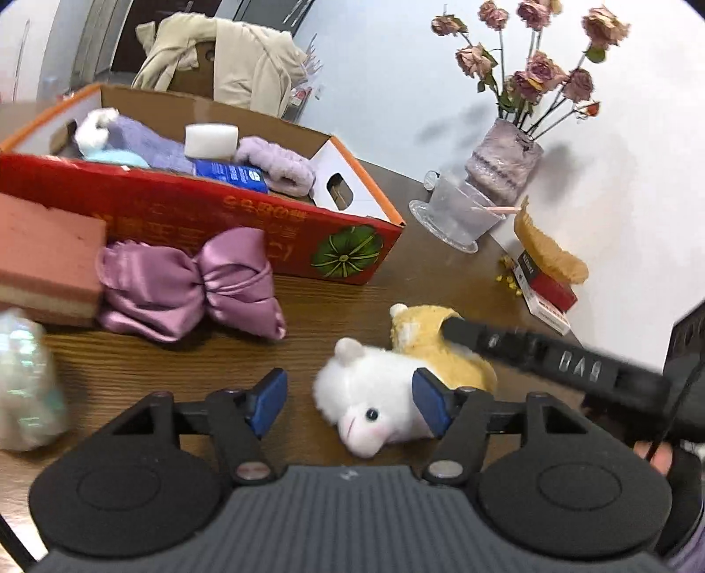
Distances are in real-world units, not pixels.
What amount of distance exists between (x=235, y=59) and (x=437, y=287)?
0.943 m

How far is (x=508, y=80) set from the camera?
1.706 ft

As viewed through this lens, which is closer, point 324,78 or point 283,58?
point 283,58

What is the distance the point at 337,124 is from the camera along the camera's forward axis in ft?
4.643

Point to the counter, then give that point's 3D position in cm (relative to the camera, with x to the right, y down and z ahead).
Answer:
[309, 318], at (-3.2, 1.8, 24.7)

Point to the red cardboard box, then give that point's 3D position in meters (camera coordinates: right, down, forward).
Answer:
[198, 212], at (-0.101, -0.054, 0.195)

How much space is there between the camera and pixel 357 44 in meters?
1.336

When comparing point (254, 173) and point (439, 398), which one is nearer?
point (439, 398)

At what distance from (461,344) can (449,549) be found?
158 millimetres

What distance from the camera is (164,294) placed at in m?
0.153

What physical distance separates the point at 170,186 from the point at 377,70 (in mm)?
1358

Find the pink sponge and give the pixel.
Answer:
[44,256]

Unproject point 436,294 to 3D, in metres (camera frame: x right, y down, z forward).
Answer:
(0.098, 0.000, 0.372)

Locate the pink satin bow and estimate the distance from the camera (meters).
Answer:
(190, 287), 0.165 meters

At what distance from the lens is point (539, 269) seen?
49.0cm

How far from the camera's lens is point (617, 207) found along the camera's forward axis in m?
0.471

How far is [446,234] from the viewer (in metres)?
0.532

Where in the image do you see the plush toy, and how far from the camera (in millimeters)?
(384, 397), 162 millimeters

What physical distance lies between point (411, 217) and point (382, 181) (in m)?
0.130

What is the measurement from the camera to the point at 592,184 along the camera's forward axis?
1.695 ft

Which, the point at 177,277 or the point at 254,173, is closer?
the point at 177,277

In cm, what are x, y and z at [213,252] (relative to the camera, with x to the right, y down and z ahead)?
(-8.0, -2.4, 17.7)
